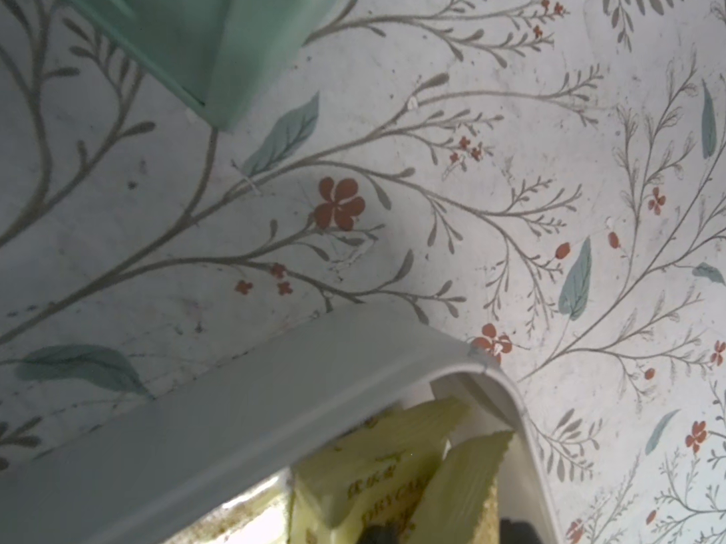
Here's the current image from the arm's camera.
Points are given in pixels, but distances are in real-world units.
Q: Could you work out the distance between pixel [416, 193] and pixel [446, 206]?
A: 1.2 cm
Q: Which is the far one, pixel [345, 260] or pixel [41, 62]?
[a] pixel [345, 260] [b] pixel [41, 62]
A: [a] pixel [345, 260]
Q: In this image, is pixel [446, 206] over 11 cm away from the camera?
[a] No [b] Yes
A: [b] Yes
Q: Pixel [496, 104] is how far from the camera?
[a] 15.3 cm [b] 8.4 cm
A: [a] 15.3 cm
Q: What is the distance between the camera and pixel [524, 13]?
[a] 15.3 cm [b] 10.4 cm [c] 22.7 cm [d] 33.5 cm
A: [a] 15.3 cm
